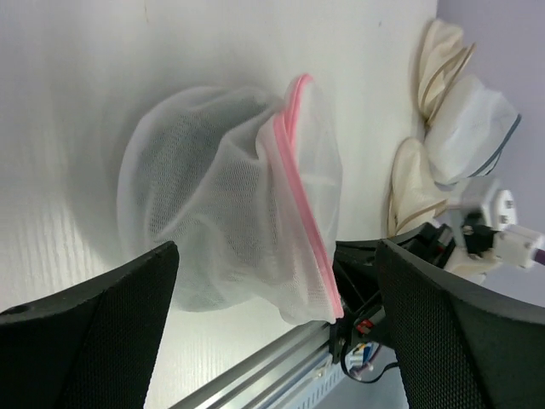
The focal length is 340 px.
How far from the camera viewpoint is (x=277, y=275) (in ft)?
0.539

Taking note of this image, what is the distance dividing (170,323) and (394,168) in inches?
16.90

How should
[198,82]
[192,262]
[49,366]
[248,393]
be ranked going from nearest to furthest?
[49,366] < [192,262] < [198,82] < [248,393]

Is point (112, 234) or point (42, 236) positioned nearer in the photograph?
point (42, 236)

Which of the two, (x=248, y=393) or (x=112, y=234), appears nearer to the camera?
(x=112, y=234)

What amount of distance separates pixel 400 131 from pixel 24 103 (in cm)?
52.0

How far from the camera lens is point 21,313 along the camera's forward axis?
0.074 meters

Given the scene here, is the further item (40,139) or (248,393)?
(248,393)

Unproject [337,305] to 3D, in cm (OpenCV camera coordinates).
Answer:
(3.0, 4.9, 16.5)

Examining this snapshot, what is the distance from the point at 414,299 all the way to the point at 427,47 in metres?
0.585

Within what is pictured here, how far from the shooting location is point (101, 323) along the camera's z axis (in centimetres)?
8.6

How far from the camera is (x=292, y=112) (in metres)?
0.172

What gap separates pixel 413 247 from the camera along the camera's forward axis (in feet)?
0.836

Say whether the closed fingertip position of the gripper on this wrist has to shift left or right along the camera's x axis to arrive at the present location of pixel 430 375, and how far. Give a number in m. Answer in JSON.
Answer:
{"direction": "right", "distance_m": 0.046}

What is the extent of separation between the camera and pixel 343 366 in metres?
0.509

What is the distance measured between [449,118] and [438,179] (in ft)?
0.388

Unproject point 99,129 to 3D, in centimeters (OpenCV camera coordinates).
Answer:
(-11.0, -4.7, 20.4)

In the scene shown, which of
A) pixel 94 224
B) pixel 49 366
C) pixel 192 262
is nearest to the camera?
pixel 49 366

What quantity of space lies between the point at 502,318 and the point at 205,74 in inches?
9.77

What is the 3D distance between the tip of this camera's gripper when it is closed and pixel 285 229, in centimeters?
1.3

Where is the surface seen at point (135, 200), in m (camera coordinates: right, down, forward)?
(-0.076, -0.003, 0.180)

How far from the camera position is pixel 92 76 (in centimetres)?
19.7

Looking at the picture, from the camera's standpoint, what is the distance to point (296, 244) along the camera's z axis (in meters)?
0.157

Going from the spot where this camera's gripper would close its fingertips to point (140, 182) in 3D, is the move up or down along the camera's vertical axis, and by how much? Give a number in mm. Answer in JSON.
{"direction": "up", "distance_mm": 31}

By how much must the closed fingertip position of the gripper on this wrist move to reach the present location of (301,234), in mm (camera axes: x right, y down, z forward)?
(13, -5, 6)

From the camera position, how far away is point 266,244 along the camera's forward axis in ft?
0.536

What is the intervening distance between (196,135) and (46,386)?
0.136 meters
